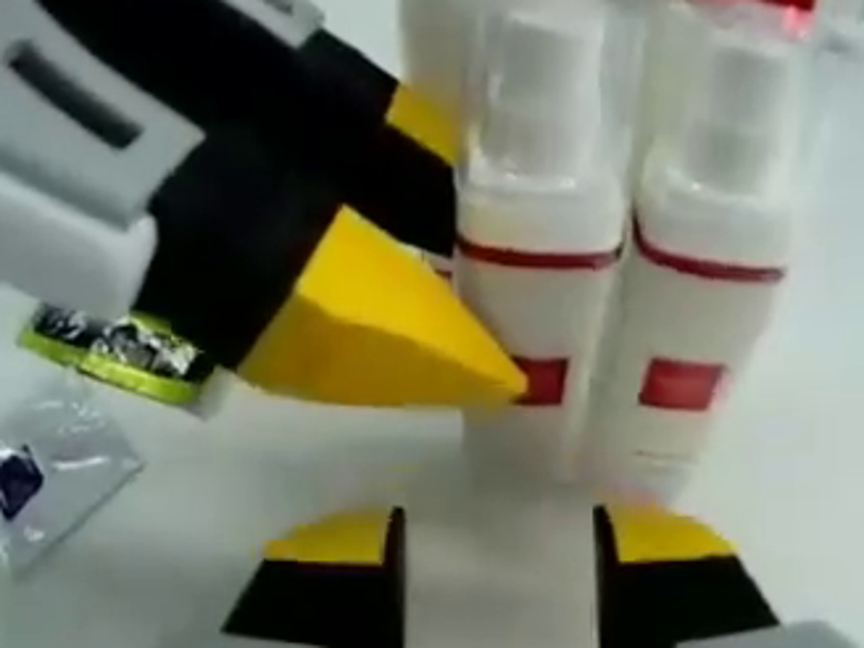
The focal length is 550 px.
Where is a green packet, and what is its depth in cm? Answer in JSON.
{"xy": [135, 356], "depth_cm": 16.4}
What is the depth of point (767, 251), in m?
0.083
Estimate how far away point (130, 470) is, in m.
0.131
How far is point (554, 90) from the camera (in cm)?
7.7
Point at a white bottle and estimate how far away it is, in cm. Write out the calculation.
Pixel: (541, 193)
Opposite edges: (459, 243), (620, 243)
Size in pixels = 620 - 459 = 161 px
Real size ~ 2.6 cm
Distance = focal length * real size / size in pixels = 550 * 2.6 / 161 = 8.9 cm
